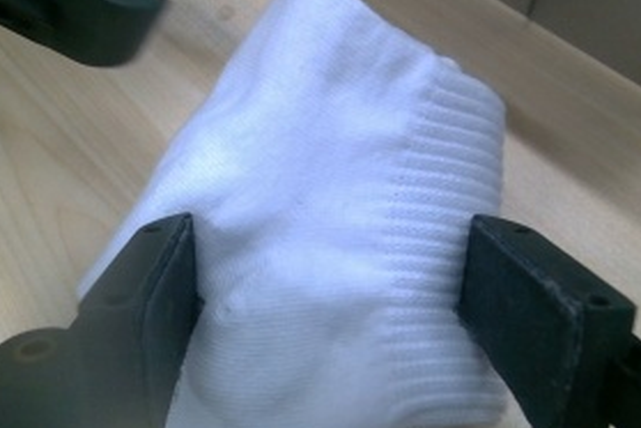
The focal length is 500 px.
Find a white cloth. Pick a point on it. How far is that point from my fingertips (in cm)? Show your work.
Where the fingertips would meet: pixel (325, 249), depth ≈ 11.2 cm
White cloth: pixel (329, 169), depth ≈ 8.5 cm
Forward = object depth − fingertip depth = 8.5 − 11.2 = -2.7 cm
Right of the fingertips ≈ -0.1 cm
Down from the fingertips ≈ -1.5 cm
Total distance = √(forward² + right² + down²) = √((-2.7)² + (-0.1)² + (-1.5)²) = 3.1 cm
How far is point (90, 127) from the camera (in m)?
0.159
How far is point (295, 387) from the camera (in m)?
0.080
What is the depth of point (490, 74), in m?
0.143
